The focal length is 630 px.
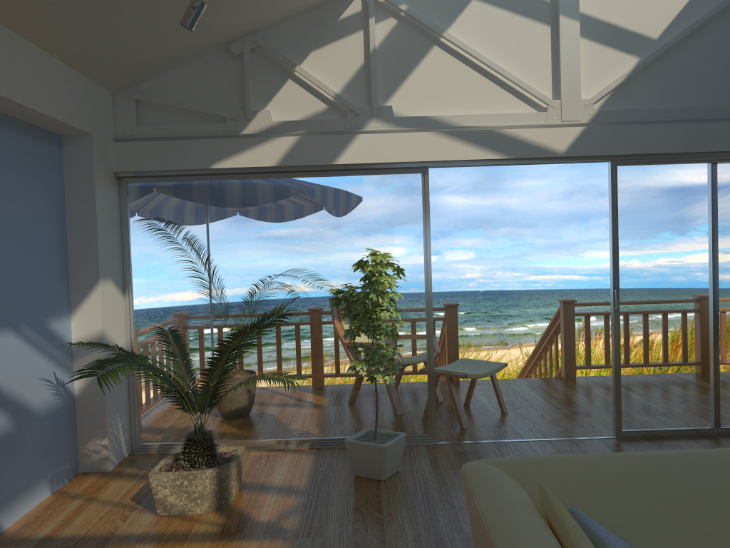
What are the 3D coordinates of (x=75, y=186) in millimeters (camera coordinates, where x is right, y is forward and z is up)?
(-1875, 4090, 565)

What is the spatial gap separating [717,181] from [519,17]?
1813 mm

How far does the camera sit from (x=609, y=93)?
446 centimetres

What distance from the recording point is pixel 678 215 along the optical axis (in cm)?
446

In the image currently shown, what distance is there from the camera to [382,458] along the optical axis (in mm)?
3780

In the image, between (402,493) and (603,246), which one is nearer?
(402,493)

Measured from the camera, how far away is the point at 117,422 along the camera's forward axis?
433cm

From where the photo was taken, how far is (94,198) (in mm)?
4092

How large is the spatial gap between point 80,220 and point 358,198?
1.85m

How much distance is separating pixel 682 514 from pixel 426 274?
2.67m

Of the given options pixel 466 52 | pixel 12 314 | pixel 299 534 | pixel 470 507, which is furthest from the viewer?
pixel 466 52

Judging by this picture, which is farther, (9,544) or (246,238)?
(246,238)

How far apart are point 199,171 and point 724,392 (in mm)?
4035

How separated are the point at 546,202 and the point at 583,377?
4.93 metres

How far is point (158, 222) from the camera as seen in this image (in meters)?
4.52

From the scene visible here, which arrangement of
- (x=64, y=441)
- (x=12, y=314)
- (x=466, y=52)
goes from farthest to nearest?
(x=466, y=52), (x=64, y=441), (x=12, y=314)

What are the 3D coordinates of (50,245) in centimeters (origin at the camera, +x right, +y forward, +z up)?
(-193, 389, 18)

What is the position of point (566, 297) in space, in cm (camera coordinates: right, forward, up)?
(346, 1088, -41)

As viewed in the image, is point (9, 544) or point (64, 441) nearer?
point (9, 544)

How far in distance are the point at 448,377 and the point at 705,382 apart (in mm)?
1826

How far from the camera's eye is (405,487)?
12.2 feet

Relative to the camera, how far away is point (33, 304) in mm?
3665

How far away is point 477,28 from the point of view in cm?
444
